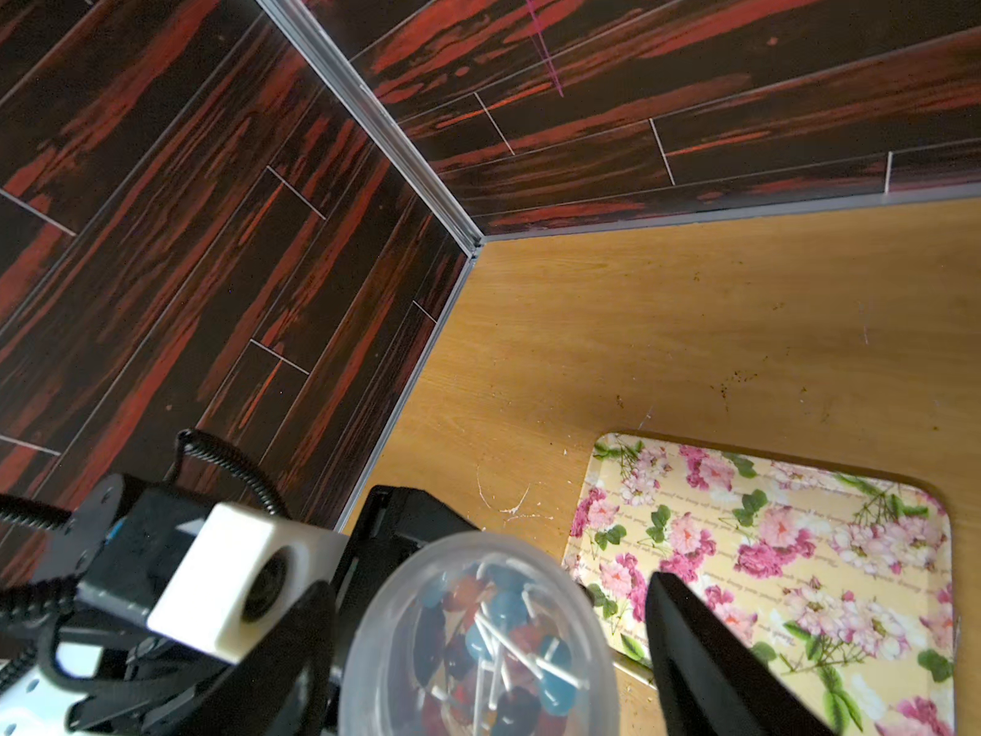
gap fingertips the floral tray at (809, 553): 0.393 m
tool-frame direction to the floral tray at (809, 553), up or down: down
